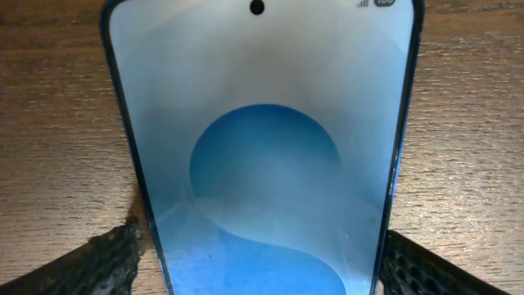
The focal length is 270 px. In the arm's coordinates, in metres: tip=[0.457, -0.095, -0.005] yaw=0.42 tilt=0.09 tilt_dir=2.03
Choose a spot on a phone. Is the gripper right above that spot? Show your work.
Phone: at (263, 83)
Spot straight below the gripper: (260, 242)
Error right in the image ≈ 0.001 m
Error up in the image ≈ 0.056 m
Image right, in the arm's axes = (cos(yaw), sin(yaw)) = (cos(0.42), sin(0.42)) = (0.913, 0.408)
Image up, in the arm's axes = (-sin(yaw), cos(yaw)) = (-0.408, 0.913)
Move = error right × image right + error up × image up = 0.001 × (0.913, 0.408) + 0.056 × (-0.408, 0.913) = (-0.022, 0.052) m
Goal = tip + move = (0.457, -0.095) + (-0.022, 0.052) = (0.435, -0.043) m
Distance to move = √((-0.022)² + 0.052²) = 0.056 m
Lined up (within 0.02 m)? 0.056 ≥ 0.02, so no
